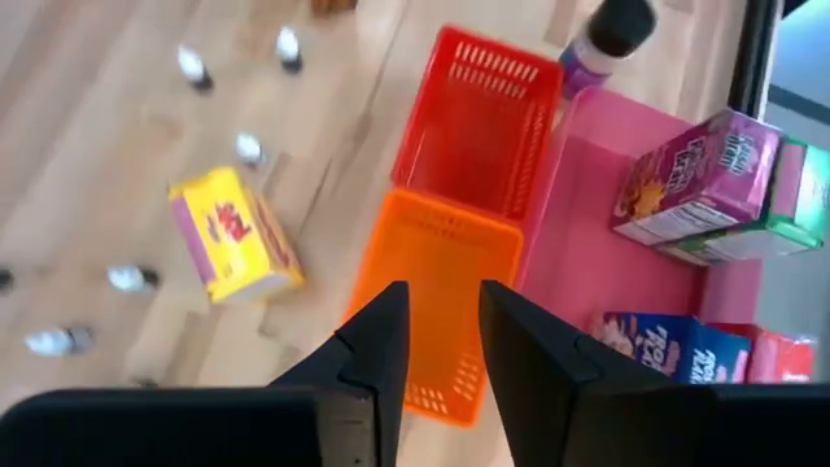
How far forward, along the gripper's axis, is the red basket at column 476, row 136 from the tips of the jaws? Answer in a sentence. The approach depth from the fingertips to the red basket at column 476, row 136 is about 31.3 cm.
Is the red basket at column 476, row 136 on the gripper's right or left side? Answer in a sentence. The red basket at column 476, row 136 lies to the gripper's right.
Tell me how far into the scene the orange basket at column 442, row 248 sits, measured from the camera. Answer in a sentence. Looking through the camera, the orange basket at column 442, row 248 is about 37.7 cm away.
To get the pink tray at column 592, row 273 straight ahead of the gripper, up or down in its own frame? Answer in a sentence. For pointing at the pink tray at column 592, row 273, the required vertical shift in the tool frame is down.
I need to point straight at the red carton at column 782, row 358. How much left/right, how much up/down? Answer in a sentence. The alignment correction needed for the red carton in the gripper's frame is 21.6 cm right and 10.7 cm down.
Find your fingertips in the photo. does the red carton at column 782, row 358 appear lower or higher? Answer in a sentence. The red carton at column 782, row 358 is lower in the photo.
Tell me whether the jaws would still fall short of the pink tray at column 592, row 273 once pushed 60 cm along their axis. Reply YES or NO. NO
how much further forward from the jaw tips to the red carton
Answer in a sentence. Measured along the approach axis, the fingertips are short of the red carton by 11.8 cm.
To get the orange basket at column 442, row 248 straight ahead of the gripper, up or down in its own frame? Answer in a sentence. For pointing at the orange basket at column 442, row 248, the required vertical shift in the gripper's own frame is down.
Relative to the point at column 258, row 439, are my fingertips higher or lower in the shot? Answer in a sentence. In the shot, the fingertips appear higher than the point at column 258, row 439.
